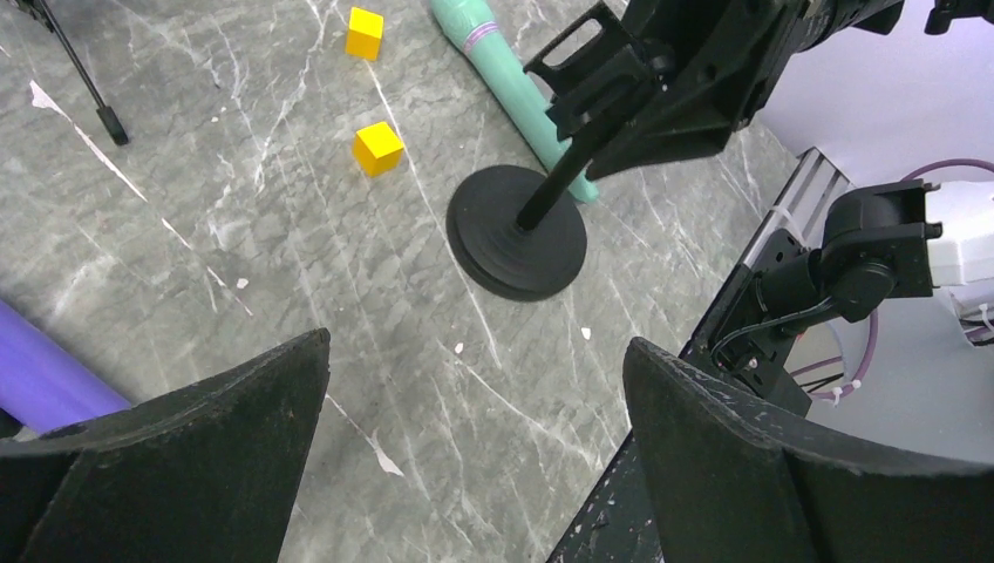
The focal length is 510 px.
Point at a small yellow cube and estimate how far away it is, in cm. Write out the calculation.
Pixel: (378, 149)
Endpoints: (367, 126), (388, 169)
Apparent size = √((388 − 367)² + (169 − 126)²) = 48 px
Real size ≈ 3.3 cm
Depth = focal length × real size / apparent size = 510 × 3.3 / 48 = 35.1 cm
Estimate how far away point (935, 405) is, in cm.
54.0
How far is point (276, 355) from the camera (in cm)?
12.0
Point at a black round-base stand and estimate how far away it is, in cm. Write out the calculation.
Pixel: (523, 260)
Endpoints: (456, 192), (577, 275)
Apparent size = √((577 − 456)² + (275 − 192)²) = 147 px
Real size ≈ 11.4 cm
Depth = focal length × real size / apparent size = 510 × 11.4 / 147 = 39.6 cm
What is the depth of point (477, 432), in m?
0.330
